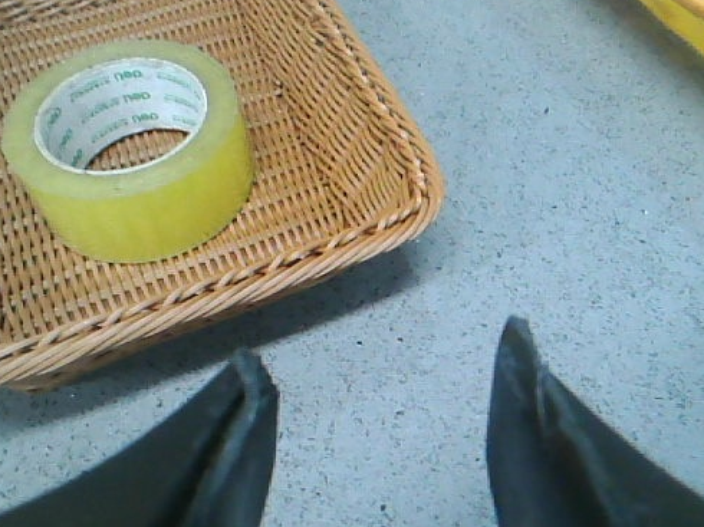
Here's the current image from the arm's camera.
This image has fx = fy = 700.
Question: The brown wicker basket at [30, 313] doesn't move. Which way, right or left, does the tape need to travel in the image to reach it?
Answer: left

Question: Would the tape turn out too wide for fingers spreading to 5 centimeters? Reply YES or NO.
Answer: YES.

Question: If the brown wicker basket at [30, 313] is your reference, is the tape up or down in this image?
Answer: up

